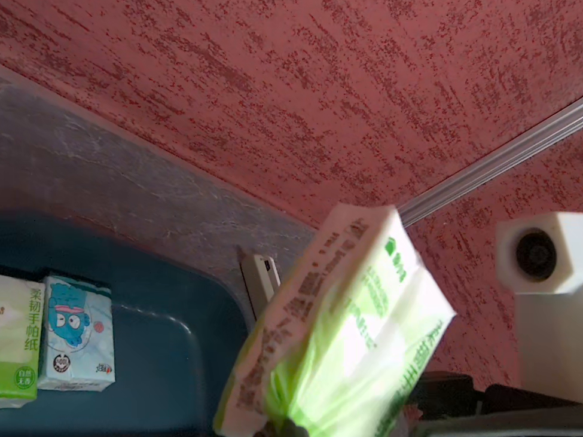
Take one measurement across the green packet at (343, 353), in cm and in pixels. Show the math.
True span ≈ 4.9 cm
Edge pixels: (263, 311), (411, 390)
Span in pixels = √((411 - 263)² + (390 - 311)²) = 168 px
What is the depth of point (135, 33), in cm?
42.1
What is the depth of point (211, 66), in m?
0.48
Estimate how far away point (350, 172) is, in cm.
72.0
